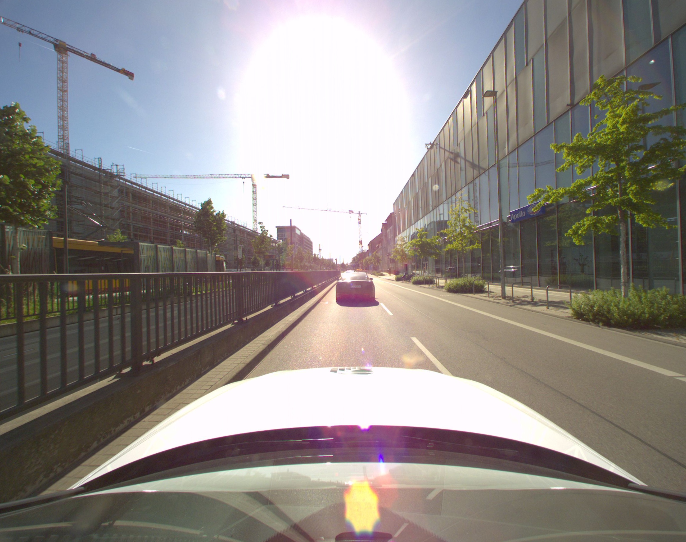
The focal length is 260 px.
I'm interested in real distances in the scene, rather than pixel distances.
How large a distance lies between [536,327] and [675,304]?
305 cm

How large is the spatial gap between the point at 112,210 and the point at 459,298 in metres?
62.2

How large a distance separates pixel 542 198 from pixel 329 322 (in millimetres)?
8117

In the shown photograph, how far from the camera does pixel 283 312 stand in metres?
7.58

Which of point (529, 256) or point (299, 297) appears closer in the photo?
point (299, 297)

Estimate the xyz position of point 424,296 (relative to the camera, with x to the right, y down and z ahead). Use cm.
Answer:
(424, 150, 1428)

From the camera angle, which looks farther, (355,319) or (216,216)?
(216,216)

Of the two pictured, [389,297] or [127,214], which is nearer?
[389,297]

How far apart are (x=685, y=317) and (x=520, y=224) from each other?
11.5m

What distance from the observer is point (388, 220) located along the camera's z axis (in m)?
71.5

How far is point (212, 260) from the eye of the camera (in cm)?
1729

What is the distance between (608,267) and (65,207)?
47.0m

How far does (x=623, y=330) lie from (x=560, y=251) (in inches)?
360

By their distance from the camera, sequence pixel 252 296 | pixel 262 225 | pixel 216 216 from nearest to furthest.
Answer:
pixel 252 296 < pixel 216 216 < pixel 262 225

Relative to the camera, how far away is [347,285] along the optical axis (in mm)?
11840

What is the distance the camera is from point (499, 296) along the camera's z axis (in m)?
13.4

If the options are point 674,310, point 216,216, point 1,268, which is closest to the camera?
point 674,310

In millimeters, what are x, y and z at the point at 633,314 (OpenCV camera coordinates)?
(7225, 1129, 6501)

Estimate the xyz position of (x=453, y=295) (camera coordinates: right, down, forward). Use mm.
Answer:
(6134, 1479, 14938)

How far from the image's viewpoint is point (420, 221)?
1580 inches

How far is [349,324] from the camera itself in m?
7.34

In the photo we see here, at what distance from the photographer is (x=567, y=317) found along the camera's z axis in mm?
7836

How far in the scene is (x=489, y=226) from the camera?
66.1ft
